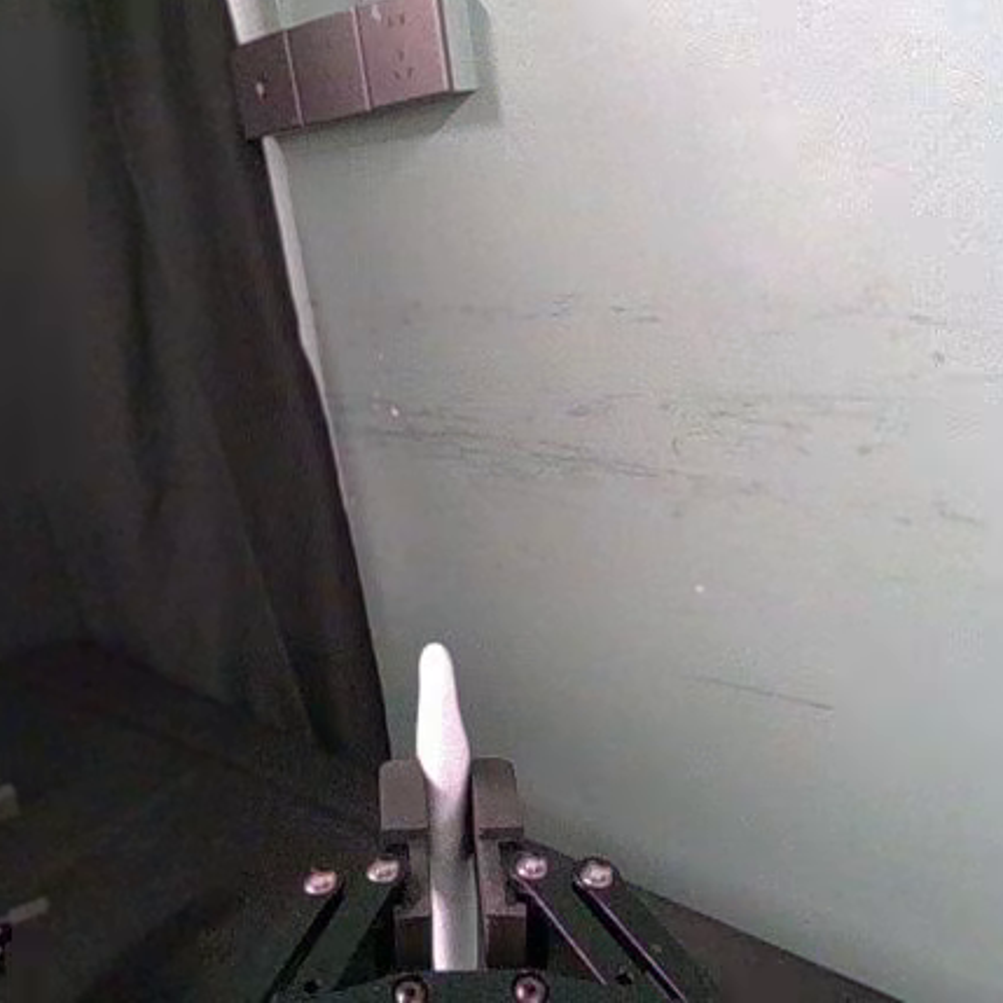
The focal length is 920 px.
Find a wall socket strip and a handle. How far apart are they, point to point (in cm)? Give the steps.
Wall socket strip: at (351, 57), depth ~ 80.4 cm
Handle: at (445, 819), depth ~ 14.8 cm
Offset across the image ~ 40.1 cm
Depth offset = 80.4 - 14.8 = 65.6 cm
Total distance = sqrt(offset across the image**2 + depth offset**2) = sqrt(40.1**2 + 65.6**2) = 76.9 cm
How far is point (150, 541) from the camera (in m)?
0.992
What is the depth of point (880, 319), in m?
0.633
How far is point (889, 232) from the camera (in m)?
0.613
